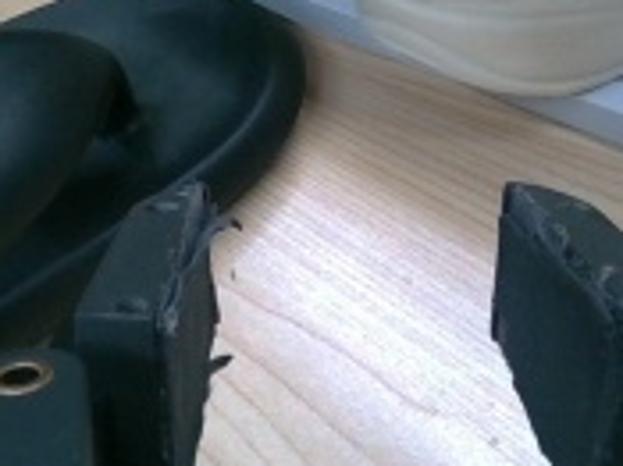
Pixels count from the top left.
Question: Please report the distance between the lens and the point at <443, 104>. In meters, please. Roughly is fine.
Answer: about 0.22 meters

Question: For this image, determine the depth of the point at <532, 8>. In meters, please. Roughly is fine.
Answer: about 0.17 meters

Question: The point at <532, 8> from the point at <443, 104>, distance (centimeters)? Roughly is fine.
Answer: about 5 centimeters

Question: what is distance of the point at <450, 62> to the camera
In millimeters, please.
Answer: about 189 millimeters

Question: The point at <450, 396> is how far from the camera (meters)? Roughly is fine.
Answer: about 0.18 meters

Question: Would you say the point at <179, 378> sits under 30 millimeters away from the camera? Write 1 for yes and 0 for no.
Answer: 0

